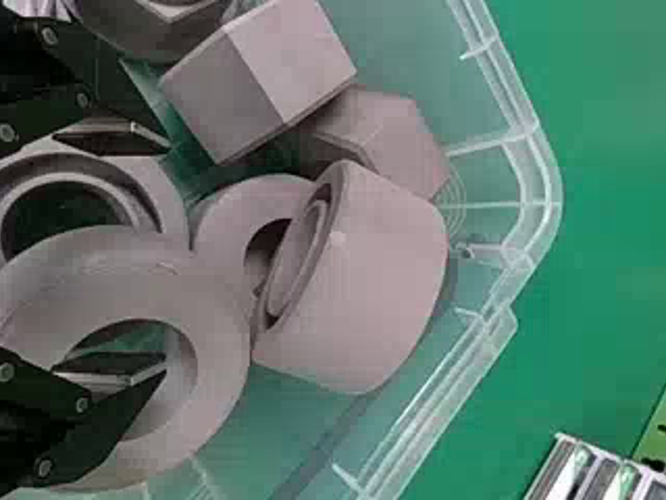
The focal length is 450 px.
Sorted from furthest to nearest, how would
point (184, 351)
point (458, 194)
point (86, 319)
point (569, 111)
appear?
point (569, 111)
point (458, 194)
point (184, 351)
point (86, 319)

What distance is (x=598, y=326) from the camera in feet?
1.62

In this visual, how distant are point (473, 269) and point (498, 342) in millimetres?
42

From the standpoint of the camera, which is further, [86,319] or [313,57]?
[313,57]

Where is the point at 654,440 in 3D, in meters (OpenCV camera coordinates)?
(0.402, 0.239, 0.530)

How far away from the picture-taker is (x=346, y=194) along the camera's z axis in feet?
0.56

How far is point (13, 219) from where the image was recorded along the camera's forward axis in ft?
0.66

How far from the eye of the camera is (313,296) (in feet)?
0.53

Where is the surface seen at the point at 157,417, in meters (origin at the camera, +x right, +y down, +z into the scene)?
(-0.070, 0.067, 0.184)

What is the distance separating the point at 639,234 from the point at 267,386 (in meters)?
0.51

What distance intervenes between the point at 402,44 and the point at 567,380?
40.5 cm

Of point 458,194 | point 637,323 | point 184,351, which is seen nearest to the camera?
point 184,351

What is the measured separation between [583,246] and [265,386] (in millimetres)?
391

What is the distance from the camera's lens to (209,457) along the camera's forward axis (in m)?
0.24

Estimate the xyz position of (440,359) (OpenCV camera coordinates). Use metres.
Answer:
(0.048, 0.049, 0.199)

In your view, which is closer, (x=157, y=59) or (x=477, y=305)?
(x=477, y=305)

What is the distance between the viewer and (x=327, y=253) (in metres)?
0.16

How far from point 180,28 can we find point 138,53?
31mm

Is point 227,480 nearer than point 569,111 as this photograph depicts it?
Yes

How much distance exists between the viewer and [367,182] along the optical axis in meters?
0.18

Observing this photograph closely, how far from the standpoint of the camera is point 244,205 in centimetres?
23.4

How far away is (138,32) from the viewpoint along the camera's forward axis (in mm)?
236

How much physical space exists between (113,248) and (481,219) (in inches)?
7.54
